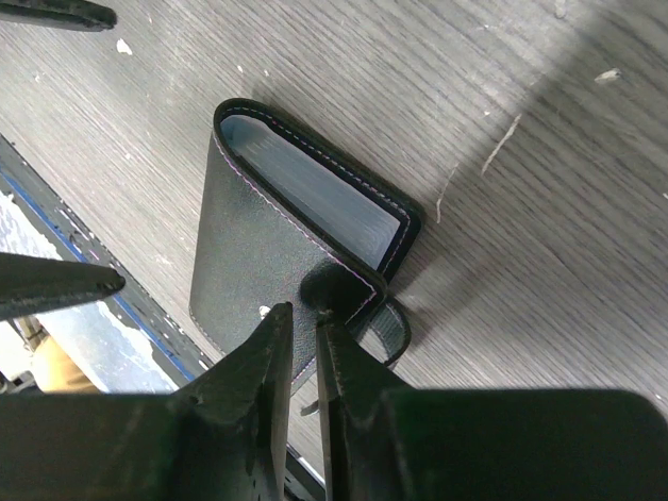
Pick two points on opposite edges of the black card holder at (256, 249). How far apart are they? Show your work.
Physical span ≈ 8.4 cm
Edges: (292, 377), (322, 137)
Apparent span = √((322 - 292)² + (377 - 137)²) = 242 px
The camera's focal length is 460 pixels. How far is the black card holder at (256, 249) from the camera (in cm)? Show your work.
Depth = focal length × physical span / apparent span = 460 × 8.4 / 242 = 16.0 cm
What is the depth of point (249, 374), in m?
0.089
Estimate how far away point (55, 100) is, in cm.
25.3
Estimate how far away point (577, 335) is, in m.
0.119
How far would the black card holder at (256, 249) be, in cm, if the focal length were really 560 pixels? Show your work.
Depth = focal length × physical span / apparent span = 560 × 8.4 / 242 = 19.4 cm
